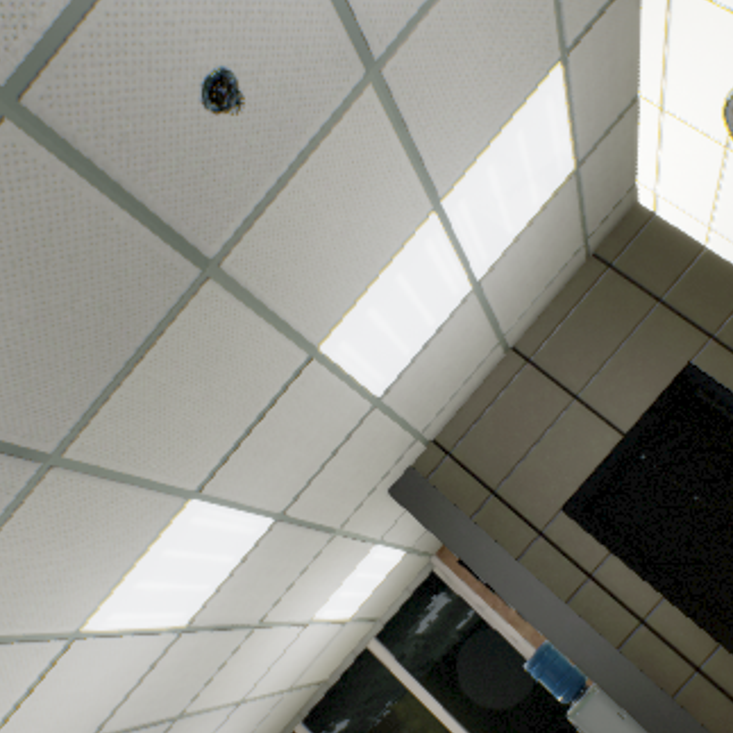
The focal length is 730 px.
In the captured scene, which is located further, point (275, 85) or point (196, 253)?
point (196, 253)

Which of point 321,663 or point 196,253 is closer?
point 196,253

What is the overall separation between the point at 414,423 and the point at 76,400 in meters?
2.95

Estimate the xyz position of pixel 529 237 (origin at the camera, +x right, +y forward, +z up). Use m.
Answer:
(1.12, 4.98, 0.83)

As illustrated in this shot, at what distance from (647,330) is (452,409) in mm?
1660

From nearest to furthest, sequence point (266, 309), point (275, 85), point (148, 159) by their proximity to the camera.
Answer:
point (148, 159), point (275, 85), point (266, 309)

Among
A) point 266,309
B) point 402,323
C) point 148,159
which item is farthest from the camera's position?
point 402,323

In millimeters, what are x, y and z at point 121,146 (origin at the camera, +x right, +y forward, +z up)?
(-744, 2489, 654)

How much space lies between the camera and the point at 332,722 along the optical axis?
8.31 m

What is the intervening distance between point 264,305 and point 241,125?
0.88 m

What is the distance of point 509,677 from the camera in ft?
25.5

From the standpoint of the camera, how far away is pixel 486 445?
19.0ft

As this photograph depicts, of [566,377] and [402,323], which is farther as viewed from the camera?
[566,377]

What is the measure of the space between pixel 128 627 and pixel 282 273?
2.38m

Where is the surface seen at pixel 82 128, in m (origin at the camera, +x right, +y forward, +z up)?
(-0.81, 2.37, 0.67)

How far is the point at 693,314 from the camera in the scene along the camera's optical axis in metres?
5.57

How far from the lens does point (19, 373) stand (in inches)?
106

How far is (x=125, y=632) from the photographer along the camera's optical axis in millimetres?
4298

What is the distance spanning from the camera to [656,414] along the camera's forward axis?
17.7 feet

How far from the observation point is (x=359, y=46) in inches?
117

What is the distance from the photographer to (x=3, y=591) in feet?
10.8

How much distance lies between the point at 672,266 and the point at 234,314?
154 inches

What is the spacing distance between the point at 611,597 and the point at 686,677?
0.76m
